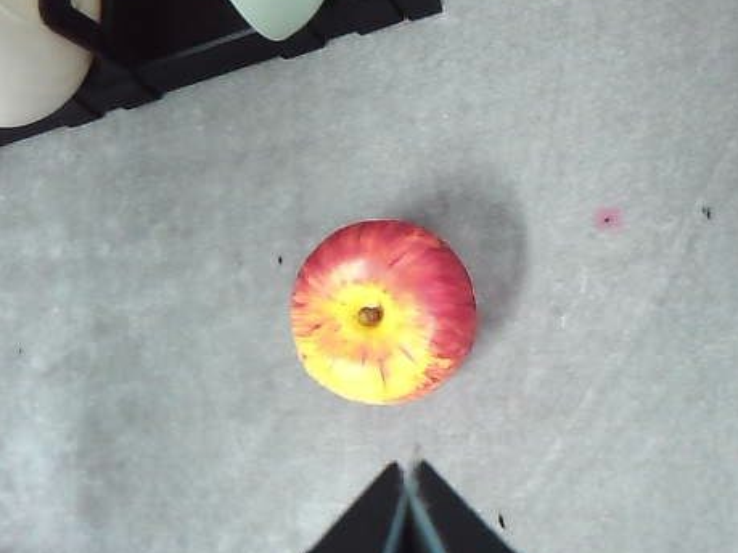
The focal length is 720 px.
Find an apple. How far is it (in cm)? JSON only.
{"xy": [383, 298], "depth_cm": 27.2}
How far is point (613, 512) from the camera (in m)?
0.290
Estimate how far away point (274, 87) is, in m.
0.371
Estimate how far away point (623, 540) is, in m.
0.288
